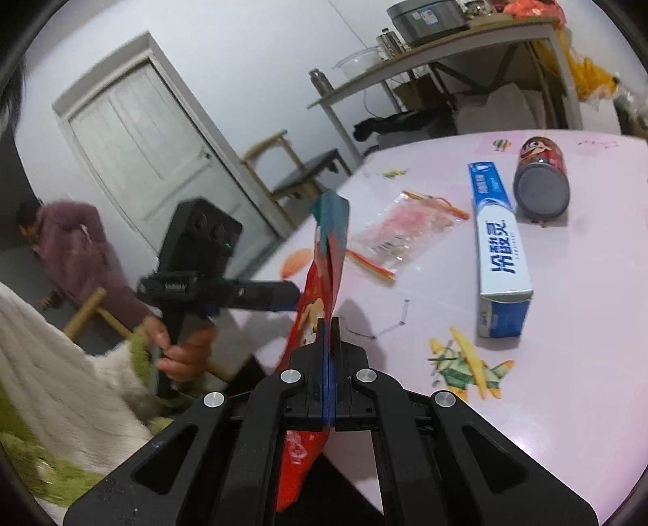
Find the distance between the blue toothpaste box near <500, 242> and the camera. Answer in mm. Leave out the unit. 150
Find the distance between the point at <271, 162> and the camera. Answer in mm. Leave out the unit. 1521
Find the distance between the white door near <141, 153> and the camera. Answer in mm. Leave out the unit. 1226
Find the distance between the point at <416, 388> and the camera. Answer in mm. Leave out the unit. 160
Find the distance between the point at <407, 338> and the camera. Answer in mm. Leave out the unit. 199
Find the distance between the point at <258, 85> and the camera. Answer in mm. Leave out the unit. 1354
